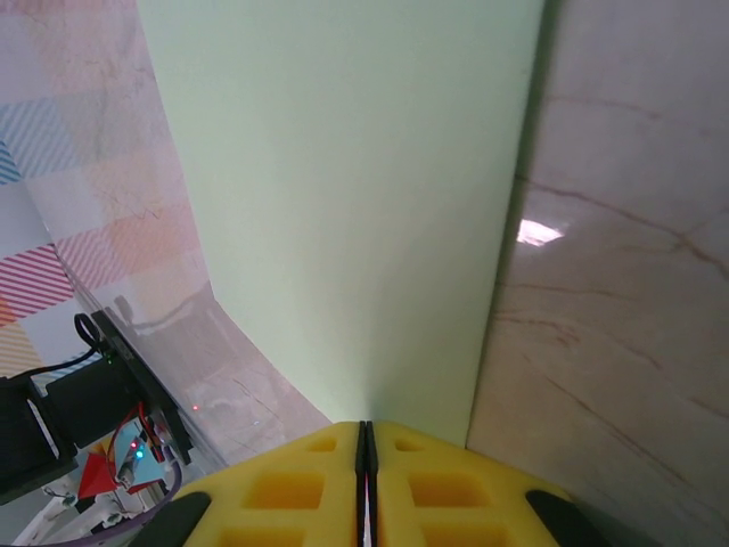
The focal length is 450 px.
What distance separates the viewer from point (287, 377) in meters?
0.126

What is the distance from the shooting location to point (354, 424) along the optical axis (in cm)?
8.6

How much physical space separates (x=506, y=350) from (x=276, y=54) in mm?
56

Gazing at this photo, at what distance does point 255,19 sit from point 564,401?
71 millimetres

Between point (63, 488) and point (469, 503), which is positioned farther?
point (63, 488)

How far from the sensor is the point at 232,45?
0.078 metres

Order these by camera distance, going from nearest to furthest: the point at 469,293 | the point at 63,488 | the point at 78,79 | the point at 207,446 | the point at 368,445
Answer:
1. the point at 469,293
2. the point at 368,445
3. the point at 78,79
4. the point at 207,446
5. the point at 63,488

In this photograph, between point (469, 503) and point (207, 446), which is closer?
point (469, 503)

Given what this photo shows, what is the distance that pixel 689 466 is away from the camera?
47 mm

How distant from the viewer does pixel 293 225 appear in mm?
89

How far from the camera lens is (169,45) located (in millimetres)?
96

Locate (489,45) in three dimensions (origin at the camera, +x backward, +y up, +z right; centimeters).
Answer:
(-4.4, 2.3, 1.3)

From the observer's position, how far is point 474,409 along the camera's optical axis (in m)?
0.070

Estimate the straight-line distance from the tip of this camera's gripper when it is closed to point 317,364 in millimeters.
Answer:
23

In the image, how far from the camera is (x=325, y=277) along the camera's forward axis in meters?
0.088

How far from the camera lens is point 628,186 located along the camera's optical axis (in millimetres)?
40

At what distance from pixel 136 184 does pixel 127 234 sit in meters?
0.057

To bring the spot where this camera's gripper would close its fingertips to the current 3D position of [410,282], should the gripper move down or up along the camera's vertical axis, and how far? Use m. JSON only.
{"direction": "up", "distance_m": 0.034}

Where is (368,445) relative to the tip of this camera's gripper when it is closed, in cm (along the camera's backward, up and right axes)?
(1.2, 0.4, 0.0)

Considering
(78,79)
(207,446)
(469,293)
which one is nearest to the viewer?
(469,293)

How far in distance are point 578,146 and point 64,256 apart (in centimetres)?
61.2

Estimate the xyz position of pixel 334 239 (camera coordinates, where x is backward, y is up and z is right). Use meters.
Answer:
(-0.080, 0.006, -0.004)

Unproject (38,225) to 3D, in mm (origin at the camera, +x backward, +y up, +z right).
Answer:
(-583, 66, -422)

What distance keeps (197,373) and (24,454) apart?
21.2 centimetres

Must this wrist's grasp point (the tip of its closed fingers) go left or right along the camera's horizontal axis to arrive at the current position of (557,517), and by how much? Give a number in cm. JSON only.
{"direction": "right", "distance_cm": 2.4}

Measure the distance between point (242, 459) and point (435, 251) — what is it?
204 millimetres
